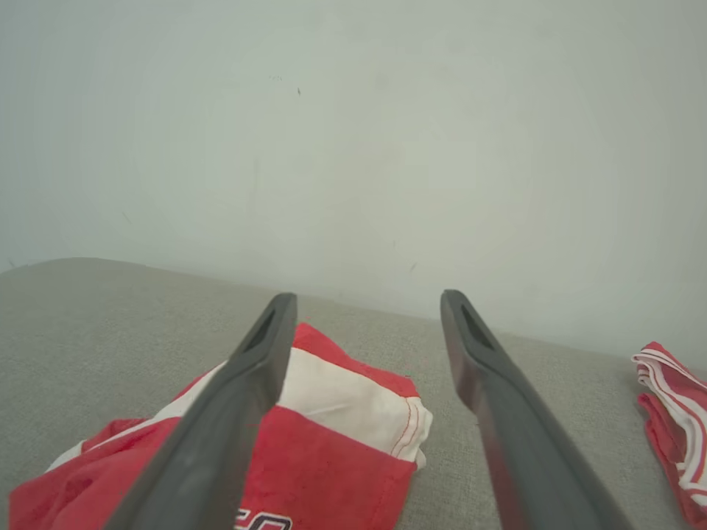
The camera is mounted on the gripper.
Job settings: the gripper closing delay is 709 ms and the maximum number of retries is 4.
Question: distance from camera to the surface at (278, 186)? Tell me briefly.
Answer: 604 mm or so.

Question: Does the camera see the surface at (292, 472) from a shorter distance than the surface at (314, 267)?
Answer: Yep

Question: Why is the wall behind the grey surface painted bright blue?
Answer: The wall isn't bright blue; it is a pale off-white.

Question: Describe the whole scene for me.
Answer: Two dark gripper fingers reach in over a grey surface with a plain pale wall behind it. A crumpled red and white cloth item with some lettering lies on the left and center, partly behind the fingers. Another red and white cloth item sits folded at the right edge.

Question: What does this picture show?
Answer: It shows a gripper's two fingers above a grey surface that has red and white fabric items on it, against a pale wall.

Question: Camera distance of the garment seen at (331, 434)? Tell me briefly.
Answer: Looks like 167 mm.

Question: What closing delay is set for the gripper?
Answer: The gripper closing delay is set to 709 ms.

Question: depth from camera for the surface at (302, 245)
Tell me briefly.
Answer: About 623 mm.

